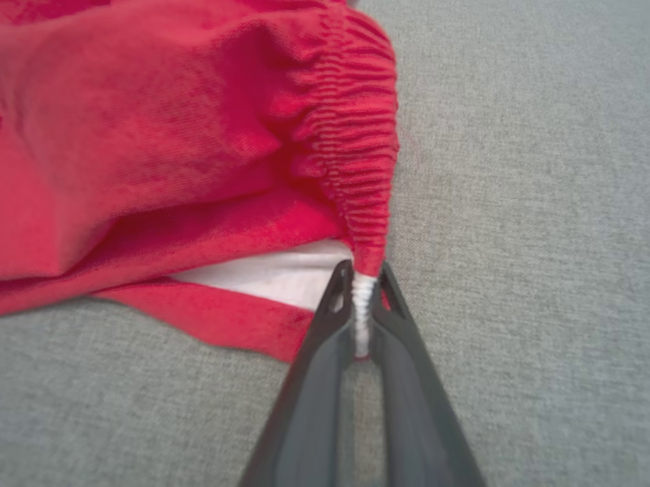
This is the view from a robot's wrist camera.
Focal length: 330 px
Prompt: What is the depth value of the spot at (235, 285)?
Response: approx. 10.5 cm

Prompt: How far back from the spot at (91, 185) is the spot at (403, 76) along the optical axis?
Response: approx. 7.4 cm

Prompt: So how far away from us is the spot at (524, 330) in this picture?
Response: approx. 9.5 cm

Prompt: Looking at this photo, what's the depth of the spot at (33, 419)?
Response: approx. 9.5 cm

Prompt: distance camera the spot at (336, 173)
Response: approx. 8.7 cm

